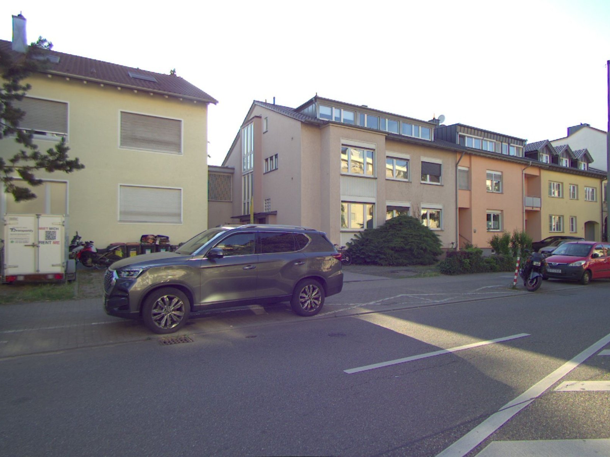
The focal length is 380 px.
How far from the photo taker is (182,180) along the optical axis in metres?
17.7

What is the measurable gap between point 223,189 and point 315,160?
12.3 metres

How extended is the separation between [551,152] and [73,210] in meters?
40.2

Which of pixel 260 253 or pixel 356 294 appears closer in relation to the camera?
pixel 260 253

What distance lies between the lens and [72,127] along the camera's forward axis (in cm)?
1543

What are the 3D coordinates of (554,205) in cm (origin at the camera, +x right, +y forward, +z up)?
(2299, 3503, 207)

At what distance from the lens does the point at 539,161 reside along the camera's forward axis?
3268cm

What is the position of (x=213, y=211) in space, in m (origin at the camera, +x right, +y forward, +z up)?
(-7.30, 29.90, 1.26)

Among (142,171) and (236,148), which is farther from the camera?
(236,148)

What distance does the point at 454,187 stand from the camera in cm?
2775

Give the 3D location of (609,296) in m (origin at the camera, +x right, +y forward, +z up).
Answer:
(7.87, 9.80, -1.70)

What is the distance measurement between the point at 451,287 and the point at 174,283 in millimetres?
8753

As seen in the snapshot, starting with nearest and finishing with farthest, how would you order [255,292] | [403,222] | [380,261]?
[255,292]
[380,261]
[403,222]

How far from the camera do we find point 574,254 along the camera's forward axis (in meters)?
14.0

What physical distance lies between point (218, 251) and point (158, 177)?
1207cm

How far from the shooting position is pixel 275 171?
23.5 metres

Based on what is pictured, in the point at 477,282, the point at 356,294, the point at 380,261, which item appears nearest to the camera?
the point at 356,294

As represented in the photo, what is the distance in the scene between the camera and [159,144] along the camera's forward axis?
17.3m

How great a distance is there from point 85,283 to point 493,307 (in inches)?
430

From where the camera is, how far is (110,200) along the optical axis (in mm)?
16099

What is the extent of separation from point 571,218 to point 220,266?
133 ft

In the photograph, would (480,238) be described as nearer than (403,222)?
No

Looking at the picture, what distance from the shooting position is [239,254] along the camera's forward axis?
7023 mm
